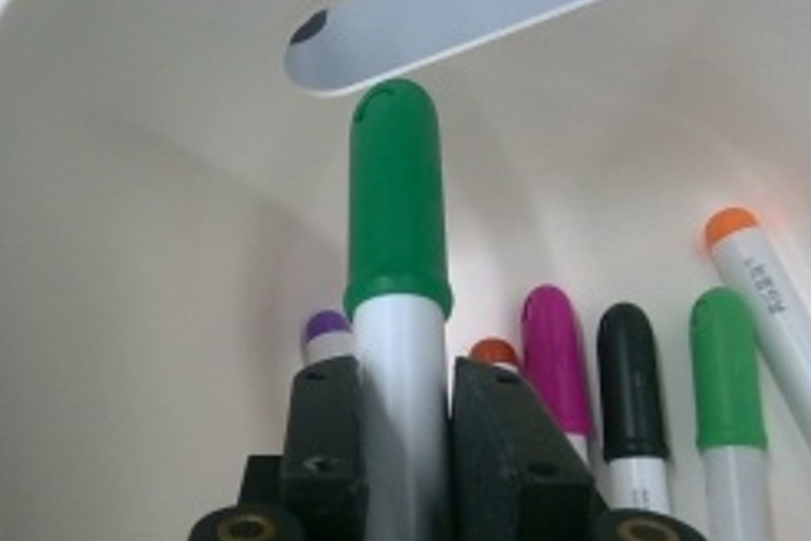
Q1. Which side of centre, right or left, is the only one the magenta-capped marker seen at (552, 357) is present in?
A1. right

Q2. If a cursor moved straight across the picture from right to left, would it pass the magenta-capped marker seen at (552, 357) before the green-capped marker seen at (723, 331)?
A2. no

